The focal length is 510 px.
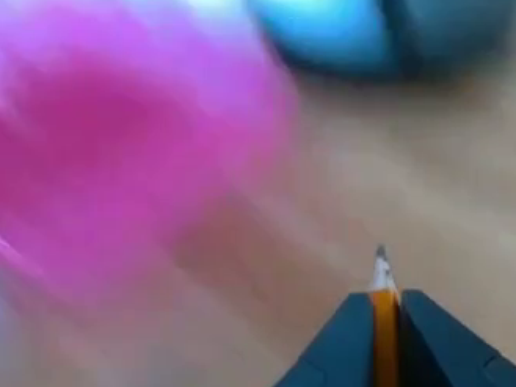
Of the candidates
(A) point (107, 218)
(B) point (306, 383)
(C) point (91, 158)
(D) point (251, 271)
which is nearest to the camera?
(B) point (306, 383)

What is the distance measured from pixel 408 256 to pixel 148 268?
0.330 ft

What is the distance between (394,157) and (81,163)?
151 millimetres

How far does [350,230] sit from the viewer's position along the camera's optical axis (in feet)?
0.66

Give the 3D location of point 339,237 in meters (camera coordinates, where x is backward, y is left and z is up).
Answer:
(-0.200, -0.033, -0.017)

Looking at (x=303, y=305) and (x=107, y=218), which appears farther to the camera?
(x=107, y=218)

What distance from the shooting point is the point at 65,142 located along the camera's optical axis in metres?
0.28

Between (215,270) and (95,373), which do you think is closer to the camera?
(95,373)

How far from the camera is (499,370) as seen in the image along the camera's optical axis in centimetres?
6.3

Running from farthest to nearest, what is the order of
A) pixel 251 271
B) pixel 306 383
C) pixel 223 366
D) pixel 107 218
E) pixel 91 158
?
pixel 91 158
pixel 107 218
pixel 251 271
pixel 223 366
pixel 306 383

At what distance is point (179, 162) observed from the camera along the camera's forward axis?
0.25m

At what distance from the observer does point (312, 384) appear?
6.5 cm

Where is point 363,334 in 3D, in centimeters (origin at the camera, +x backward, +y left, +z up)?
(-8.0, -1.7, -2.3)

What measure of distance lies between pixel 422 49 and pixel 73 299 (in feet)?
0.64

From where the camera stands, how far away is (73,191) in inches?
9.80

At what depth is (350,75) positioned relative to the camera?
284 mm

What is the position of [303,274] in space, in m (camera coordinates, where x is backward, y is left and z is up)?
(-0.189, -0.017, -0.030)

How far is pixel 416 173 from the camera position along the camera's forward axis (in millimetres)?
221

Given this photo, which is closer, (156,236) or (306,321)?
(306,321)

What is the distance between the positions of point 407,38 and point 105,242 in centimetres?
17.5

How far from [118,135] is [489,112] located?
18.9cm

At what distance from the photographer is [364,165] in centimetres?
23.1
